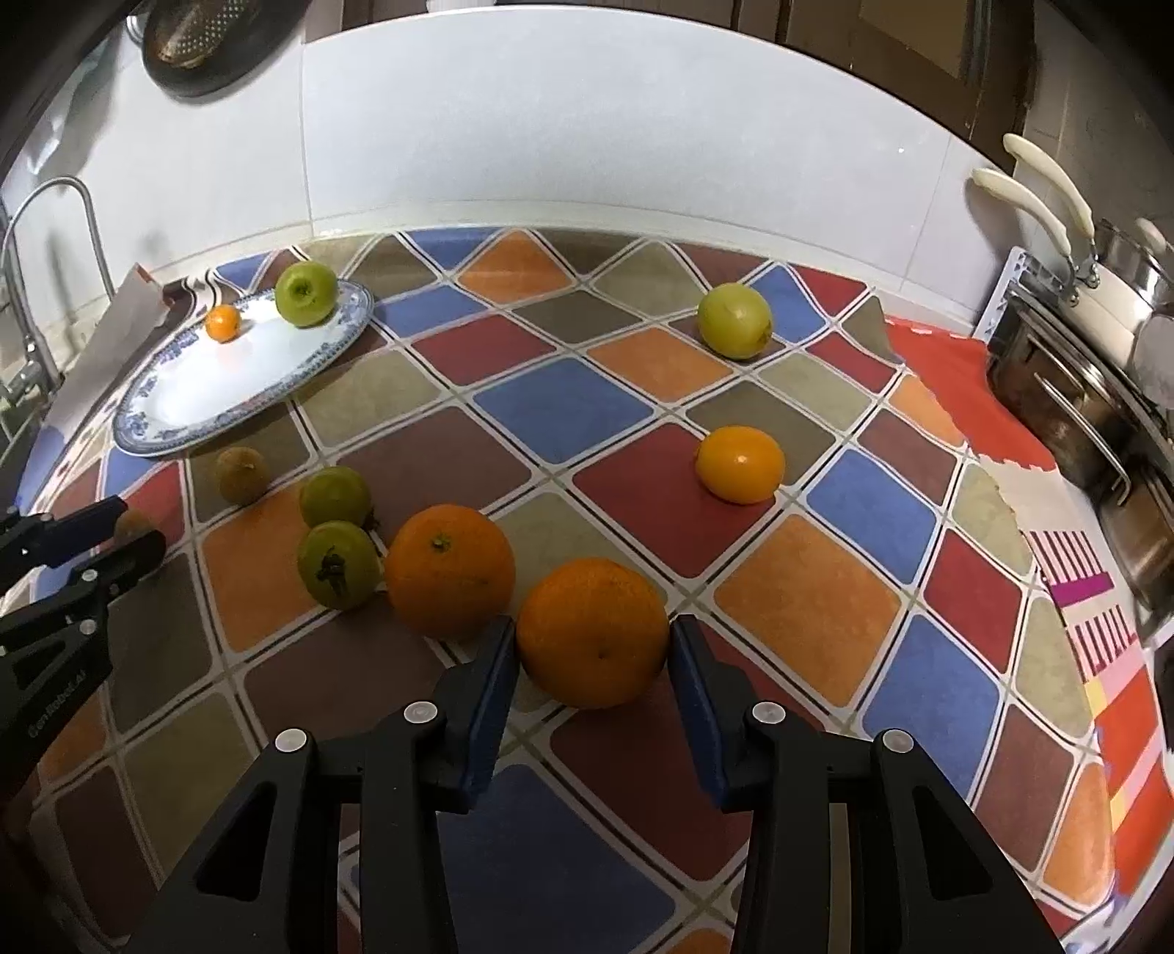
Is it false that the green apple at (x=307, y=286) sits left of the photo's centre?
No
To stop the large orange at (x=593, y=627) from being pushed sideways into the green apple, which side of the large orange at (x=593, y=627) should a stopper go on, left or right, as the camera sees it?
Left
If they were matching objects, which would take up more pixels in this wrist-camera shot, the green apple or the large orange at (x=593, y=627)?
The large orange
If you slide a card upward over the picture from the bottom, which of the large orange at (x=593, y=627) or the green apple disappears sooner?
The large orange
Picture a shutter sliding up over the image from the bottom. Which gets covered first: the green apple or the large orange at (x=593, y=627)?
The large orange
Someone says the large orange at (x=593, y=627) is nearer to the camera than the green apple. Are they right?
Yes
